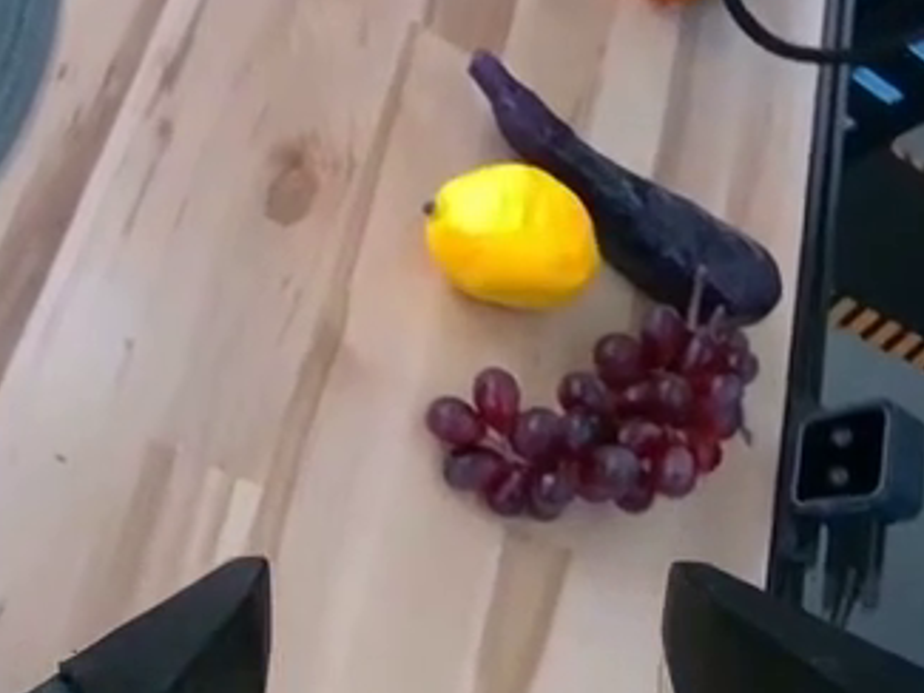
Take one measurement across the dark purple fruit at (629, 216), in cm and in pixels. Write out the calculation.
Actual size ≈ 13.7 cm
Endpoints: (499, 124), (765, 313)
Size in the image = √((765 - 499)² + (313 - 124)²) = 326 px
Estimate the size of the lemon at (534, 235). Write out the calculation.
Actual size ≈ 6.1 cm
Endpoints: (427, 235), (592, 235)
Size in the image = 592 - 427 = 165 px
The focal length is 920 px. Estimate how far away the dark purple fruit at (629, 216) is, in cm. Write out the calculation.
Distance from the camera = focal length × actual size / size in the image = 920 × 13.7 / 326 = 38.7 cm
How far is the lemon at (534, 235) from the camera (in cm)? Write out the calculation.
Distance from the camera = focal length × actual size / size in the image = 920 × 6.1 / 165 = 34.0 cm
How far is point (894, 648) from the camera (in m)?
1.64
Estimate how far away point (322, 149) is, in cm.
34.4
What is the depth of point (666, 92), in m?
0.43
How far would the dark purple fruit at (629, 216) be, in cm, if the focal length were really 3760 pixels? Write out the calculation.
Distance from the camera = focal length × actual size / size in the image = 3760 × 13.7 / 326 = 158.0 cm
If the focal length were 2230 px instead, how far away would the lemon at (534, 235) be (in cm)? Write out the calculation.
Distance from the camera = focal length × actual size / size in the image = 2230 × 6.1 / 165 = 82.4 cm
